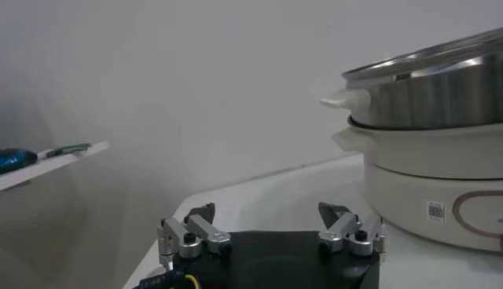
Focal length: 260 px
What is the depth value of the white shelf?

15.4 inches.

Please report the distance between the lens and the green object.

20.4 inches.

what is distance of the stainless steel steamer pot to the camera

9.2 inches.

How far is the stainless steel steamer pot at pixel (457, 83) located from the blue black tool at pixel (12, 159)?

24.9 inches.

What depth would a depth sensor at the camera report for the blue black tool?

17.0 inches.

